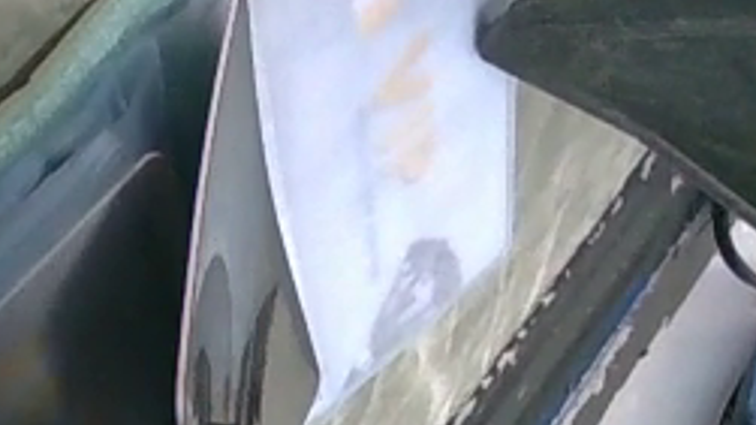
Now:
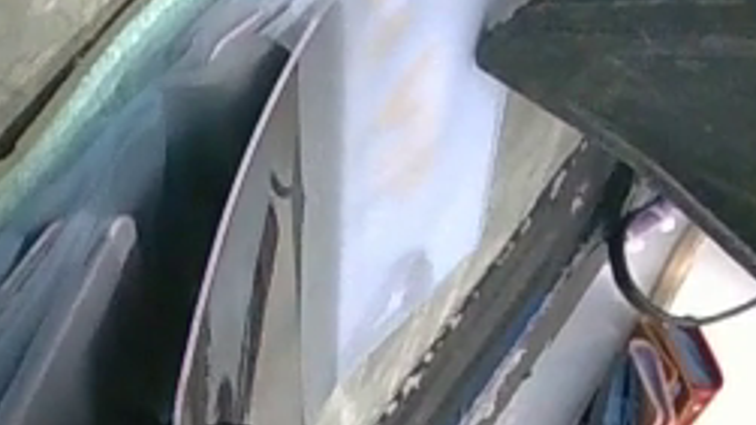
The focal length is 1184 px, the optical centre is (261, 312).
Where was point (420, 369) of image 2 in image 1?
[514, 344]
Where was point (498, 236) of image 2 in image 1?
[585, 216]
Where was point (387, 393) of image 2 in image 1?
[479, 367]
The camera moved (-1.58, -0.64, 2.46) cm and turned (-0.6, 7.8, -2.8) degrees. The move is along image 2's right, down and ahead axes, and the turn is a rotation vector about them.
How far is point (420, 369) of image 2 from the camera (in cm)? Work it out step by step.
Match in image 1: (514, 344)
Lens distortion: small
Corrected for the turn = (514, 344) rotated by (0.6, -7.8, 2.8) degrees = (348, 339)
Parallax in x = 348 - 420 = -72 px
Pixels from centre = 348 - 261 = 87 px
Depth = (focal length · move right - pixels from centre · move ahead) / parallax = (1184 · (-1.58) - 87 · 2.46) / (-72) = (-1870.72 - 214.02) / (-72) = -2084.74 / (-72) = 29.0 cm
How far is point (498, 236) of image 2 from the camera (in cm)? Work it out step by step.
Match in image 1: (585, 216)
Lens distortion: small
Corrected for the turn = (585, 216) rotated by (0.6, -7.8, 2.8) degrees = (422, 218)
Parallax in x = 422 - 498 = -76 px
Pixels from centre = 422 - 261 = 161 px
Depth = (focal length · move right - pixels from centre · move ahead) / parallax = (1184 · (-1.58) - 161 · 2.46) / (-76) = (-1870.72 - 396.06) / (-76) = -2266.78 / (-76) = 29.8 cm
